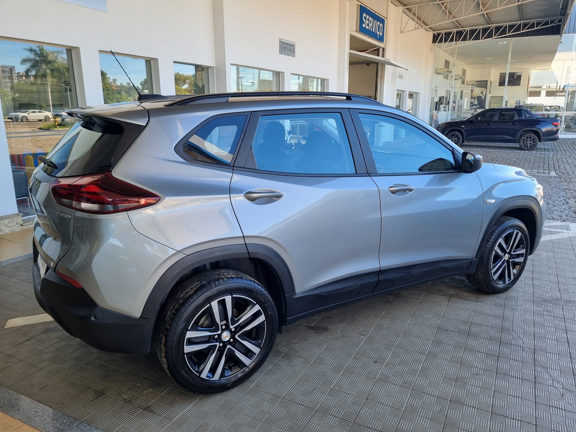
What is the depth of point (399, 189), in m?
2.786
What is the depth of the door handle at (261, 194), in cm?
227.1
